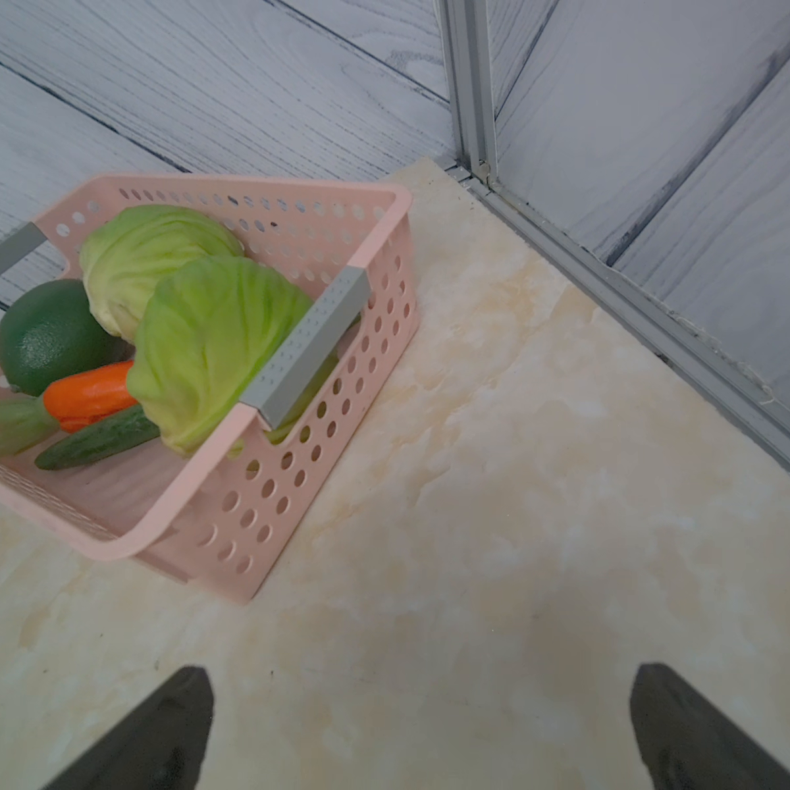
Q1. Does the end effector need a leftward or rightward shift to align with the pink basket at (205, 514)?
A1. The pink basket at (205, 514)? left.

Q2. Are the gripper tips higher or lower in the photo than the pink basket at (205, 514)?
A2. The gripper tips are lower in the photo.

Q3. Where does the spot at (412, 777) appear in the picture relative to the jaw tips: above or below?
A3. The spot at (412, 777) appears below the jaw tips in the picture.

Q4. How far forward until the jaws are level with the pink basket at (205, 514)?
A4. Something like 0.061 m.

